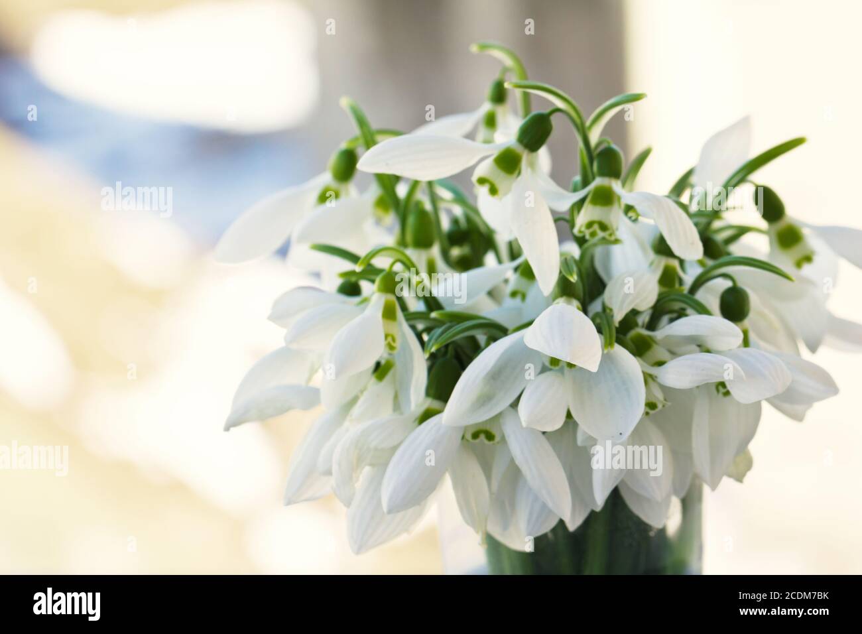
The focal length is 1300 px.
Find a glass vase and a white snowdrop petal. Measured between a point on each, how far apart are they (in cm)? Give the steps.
Glass vase: at (611, 544), depth ≈ 24.9 cm
White snowdrop petal: at (424, 155), depth ≈ 23.1 cm
Offset in the image plane ≈ 8.1 cm
Depth offset = 24.9 − 23.1 = 1.8 cm
Distance = √(offset in the image plane² + depth offset²) = √(8.1² + 1.8²) = 8.3 cm
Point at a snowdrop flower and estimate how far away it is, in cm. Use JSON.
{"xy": [488, 176], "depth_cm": 23.9}
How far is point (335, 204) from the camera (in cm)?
26.7
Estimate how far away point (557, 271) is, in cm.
23.0
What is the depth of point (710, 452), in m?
0.233
